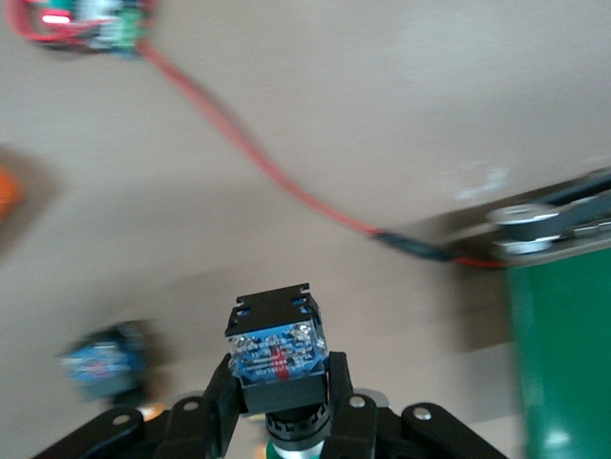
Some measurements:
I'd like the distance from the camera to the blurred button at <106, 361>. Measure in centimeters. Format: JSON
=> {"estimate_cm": 25.0}
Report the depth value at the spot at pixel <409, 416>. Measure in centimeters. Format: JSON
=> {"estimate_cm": 10.8}
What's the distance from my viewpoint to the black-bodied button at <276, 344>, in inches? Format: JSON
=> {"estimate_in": 5.3}
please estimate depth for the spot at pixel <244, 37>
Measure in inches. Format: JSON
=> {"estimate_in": 8.8}
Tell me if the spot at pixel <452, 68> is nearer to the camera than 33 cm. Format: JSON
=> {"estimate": true}
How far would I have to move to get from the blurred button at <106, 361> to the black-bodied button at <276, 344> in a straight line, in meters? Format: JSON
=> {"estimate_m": 0.178}
